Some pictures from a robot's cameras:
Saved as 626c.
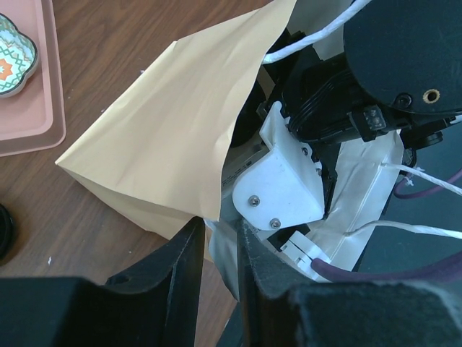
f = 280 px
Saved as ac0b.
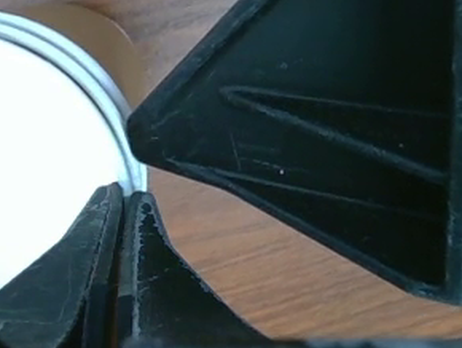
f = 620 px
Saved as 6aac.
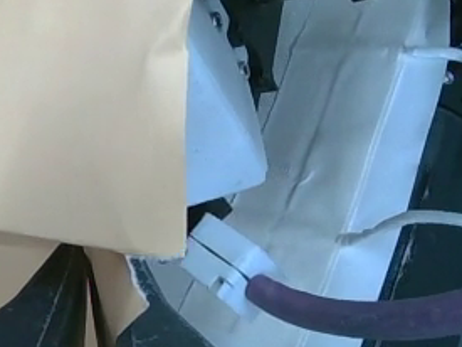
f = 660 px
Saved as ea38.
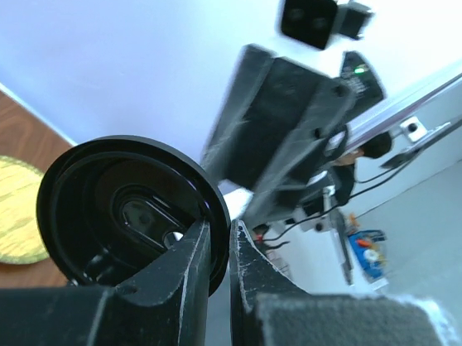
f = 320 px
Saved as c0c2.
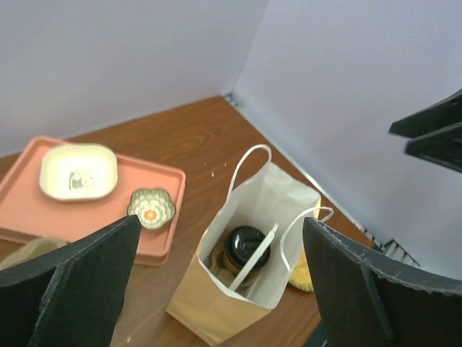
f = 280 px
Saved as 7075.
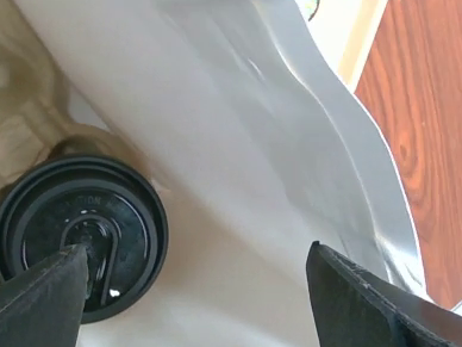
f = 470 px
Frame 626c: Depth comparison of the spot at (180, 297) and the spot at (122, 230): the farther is the spot at (122, 230).
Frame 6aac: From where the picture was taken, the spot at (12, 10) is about 117 millimeters away.
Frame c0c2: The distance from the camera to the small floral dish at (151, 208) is 614 millimeters.
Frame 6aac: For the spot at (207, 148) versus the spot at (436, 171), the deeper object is the spot at (436, 171).
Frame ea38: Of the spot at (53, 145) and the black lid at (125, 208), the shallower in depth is the black lid at (125, 208).
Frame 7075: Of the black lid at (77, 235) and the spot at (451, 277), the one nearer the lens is the black lid at (77, 235).
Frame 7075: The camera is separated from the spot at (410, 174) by 535 millimeters.
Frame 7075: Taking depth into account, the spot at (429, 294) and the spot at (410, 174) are 171 millimeters apart.
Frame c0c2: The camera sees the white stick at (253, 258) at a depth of 488 millimeters.
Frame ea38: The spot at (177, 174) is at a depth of 132 millimeters.
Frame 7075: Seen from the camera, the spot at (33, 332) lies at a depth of 99 millimeters.
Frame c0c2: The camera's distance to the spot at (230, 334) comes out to 427 millimeters.
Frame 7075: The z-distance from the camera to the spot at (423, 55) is 511 millimeters.
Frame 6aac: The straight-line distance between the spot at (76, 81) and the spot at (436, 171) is 366 millimeters.
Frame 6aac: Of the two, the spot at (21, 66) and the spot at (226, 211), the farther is the spot at (226, 211).
